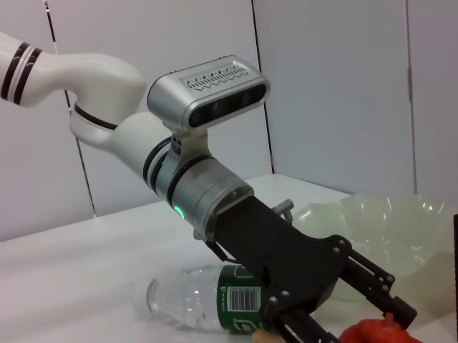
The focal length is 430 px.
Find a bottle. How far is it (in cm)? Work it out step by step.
Position in the image: (213, 298)
Endpoints: (197, 328), (202, 266)
Size in the image = √((202 − 197)² + (328 − 266)²) = 62 px
Physical size ≈ 5.8 cm
Distance = focal length × physical size ÷ size in the image = 430 × 5.8 ÷ 62 = 40.2 cm
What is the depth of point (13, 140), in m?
0.782
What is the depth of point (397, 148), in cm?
65.7
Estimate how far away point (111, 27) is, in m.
0.818
